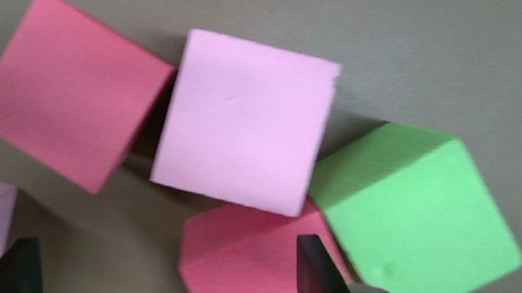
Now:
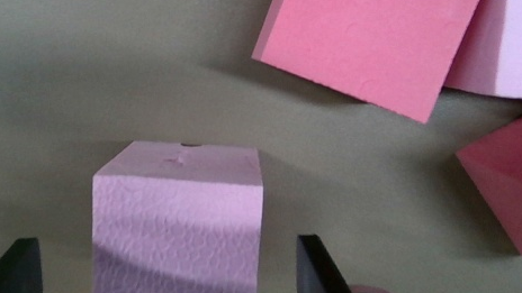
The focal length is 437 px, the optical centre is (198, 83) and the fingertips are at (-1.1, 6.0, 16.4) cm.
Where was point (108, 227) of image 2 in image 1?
out of view
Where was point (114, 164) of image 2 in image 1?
out of view
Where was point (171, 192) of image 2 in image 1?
out of view
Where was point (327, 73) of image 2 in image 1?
[20, 138]
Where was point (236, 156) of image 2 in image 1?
out of view
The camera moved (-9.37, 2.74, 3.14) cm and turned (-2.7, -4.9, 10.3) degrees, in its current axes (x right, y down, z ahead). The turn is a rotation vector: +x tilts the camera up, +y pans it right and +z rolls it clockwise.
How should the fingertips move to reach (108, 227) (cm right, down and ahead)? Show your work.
Same point in image 1: out of view, so can't triangulate
Depth ≈ 15.4 cm
Right of the camera = (x - centre x) · depth / focal length = (108 - 198) · 15.4 / 437 = -3.2 cm
Down from the camera = (y - centre y) · depth / focal length = (227 - 83) · 15.4 / 437 = 5.1 cm
Offset = (right, down, depth) - fingertips = (-3.2, 5.1, 15.4) - (-1.1, 6.0, 16.4) = (-2.1, -0.9, -1.0) cm
Would closing now pinch that exact spot? maybe
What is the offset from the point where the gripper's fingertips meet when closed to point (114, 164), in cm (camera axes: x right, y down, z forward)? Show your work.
Same point in image 1: out of view, so can't triangulate
Depth ≈ 16.9 cm
Right of the camera = (x - centre x) · depth / focal length = (114 - 198) · 16.9 / 437 = -3.2 cm
Down from the camera = (y - centre y) · depth / focal length = (164 - 83) · 16.9 / 437 = 3.1 cm
Offset = (right, down, depth) - fingertips = (-3.2, 3.1, 16.9) - (-1.1, 6.0, 16.4) = (-2.1, -2.9, 0.5) cm
Would closing now pinch that exact spot? no
